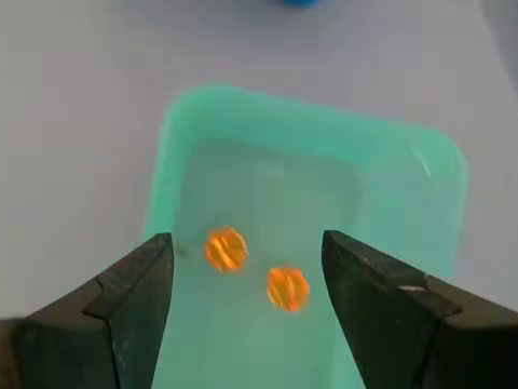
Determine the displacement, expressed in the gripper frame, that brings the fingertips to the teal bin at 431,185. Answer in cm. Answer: right by 8.9 cm / up by 0.4 cm / forward by 5.5 cm
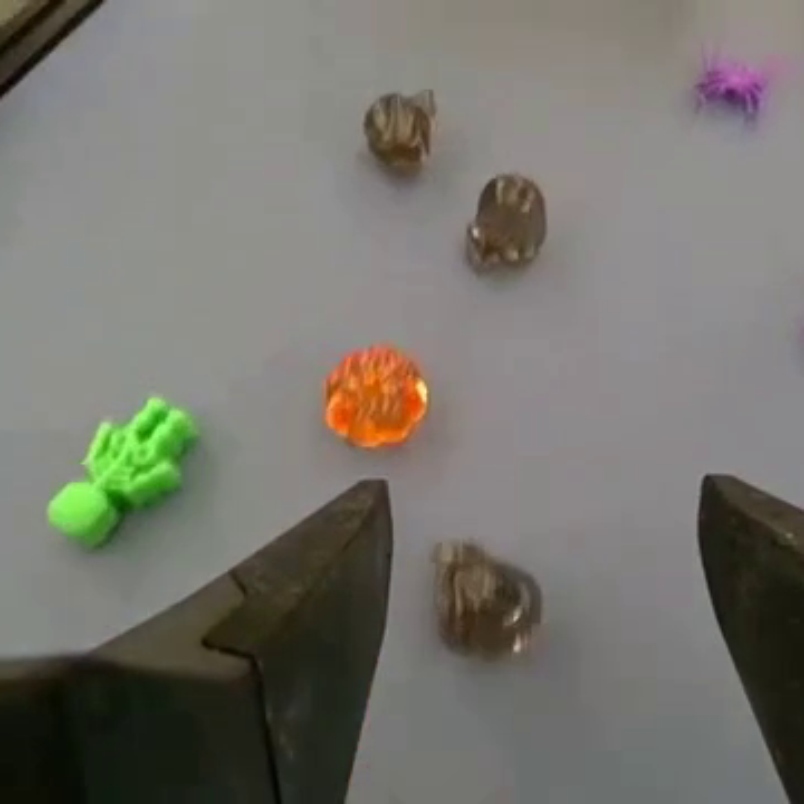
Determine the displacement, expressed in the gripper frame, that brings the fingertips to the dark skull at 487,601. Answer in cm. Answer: left by 0.8 cm / down by 2.8 cm / forward by 2.1 cm
